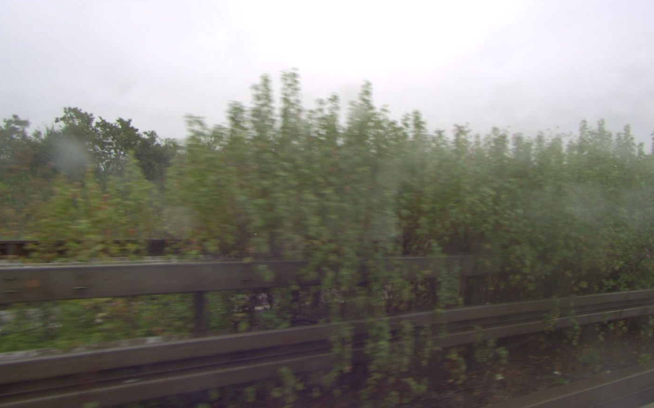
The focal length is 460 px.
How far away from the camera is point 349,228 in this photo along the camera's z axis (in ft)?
11.2

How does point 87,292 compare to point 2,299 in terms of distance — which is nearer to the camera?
point 2,299

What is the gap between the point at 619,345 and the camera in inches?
205

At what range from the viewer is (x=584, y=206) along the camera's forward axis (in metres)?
4.45

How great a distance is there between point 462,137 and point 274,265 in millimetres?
2673

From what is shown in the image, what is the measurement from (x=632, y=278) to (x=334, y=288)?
4950 mm

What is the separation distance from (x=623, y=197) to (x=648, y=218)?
0.65m

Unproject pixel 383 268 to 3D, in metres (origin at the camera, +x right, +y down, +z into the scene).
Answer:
(0.40, 0.44, 3.28)

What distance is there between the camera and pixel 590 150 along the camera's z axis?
16.9 feet

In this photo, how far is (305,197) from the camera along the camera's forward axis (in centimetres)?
289

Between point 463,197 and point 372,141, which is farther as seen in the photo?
point 463,197

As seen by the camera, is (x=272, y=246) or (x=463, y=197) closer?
(x=272, y=246)

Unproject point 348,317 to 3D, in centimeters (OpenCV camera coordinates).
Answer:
(15, 76, 320)

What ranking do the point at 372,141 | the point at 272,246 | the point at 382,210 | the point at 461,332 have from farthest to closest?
the point at 461,332
the point at 372,141
the point at 382,210
the point at 272,246

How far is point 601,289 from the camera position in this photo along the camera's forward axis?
17.3ft

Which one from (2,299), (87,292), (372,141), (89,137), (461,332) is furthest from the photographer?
(89,137)

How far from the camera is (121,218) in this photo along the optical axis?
13.4 ft

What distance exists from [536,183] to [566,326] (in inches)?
55.4

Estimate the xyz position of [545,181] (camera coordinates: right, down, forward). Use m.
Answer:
(1.96, -0.19, 4.35)

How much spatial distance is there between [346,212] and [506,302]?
220 centimetres

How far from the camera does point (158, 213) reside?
16.2 ft

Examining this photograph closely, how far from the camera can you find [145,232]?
4618 mm

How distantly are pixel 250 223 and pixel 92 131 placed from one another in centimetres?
2742
